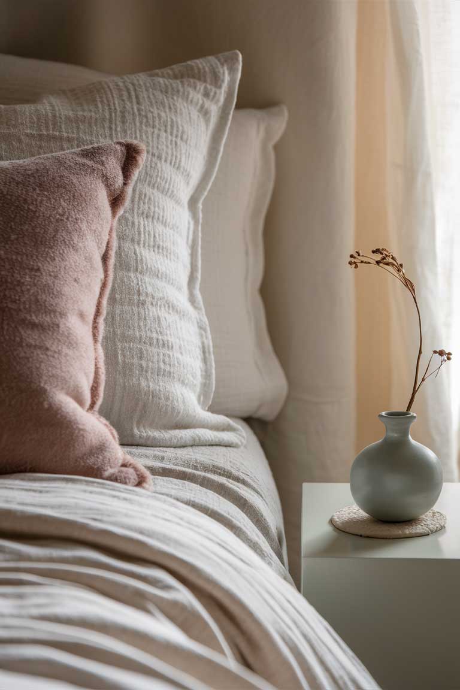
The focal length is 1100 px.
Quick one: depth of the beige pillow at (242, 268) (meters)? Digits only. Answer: 1.81
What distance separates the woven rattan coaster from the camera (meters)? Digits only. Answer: 1.35
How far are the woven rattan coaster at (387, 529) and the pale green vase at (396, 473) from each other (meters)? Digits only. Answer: 0.07
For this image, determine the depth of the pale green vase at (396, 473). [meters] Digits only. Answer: 1.34
